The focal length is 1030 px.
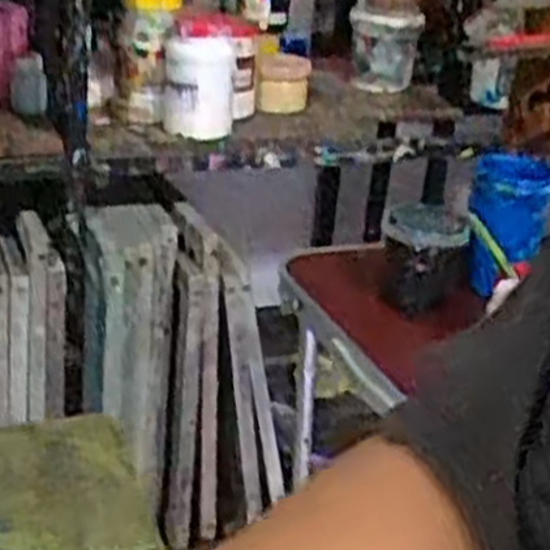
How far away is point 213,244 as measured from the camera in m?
1.403

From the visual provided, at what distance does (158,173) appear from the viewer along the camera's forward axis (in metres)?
1.392

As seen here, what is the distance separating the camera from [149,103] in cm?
142.6

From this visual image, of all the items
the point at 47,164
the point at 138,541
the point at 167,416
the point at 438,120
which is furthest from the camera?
the point at 438,120

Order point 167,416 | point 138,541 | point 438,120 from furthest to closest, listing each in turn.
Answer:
1. point 438,120
2. point 167,416
3. point 138,541

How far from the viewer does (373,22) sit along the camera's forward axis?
1.584 meters

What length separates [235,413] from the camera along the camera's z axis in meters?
1.572

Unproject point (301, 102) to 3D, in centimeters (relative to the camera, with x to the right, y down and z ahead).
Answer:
(4.0, -26.2, 155.6)

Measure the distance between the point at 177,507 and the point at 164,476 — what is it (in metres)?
0.067

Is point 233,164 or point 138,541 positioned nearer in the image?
point 138,541

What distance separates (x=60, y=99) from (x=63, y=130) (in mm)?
51

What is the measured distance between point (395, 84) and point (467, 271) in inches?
23.00

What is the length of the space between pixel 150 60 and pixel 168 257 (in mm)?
267

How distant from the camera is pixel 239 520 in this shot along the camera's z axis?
1.662m

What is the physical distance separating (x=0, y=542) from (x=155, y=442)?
1066 millimetres

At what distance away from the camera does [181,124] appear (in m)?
1.386

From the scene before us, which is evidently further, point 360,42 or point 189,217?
point 360,42

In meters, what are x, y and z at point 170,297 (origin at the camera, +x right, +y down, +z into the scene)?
(-0.143, 0.031, 1.399)

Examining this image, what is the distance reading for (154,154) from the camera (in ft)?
4.403

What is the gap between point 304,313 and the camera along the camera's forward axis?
1.123 metres

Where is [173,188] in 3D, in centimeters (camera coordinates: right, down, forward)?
(-13.8, -11.8, 139.7)

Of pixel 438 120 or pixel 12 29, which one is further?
pixel 438 120

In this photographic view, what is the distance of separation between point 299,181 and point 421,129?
30.2 cm
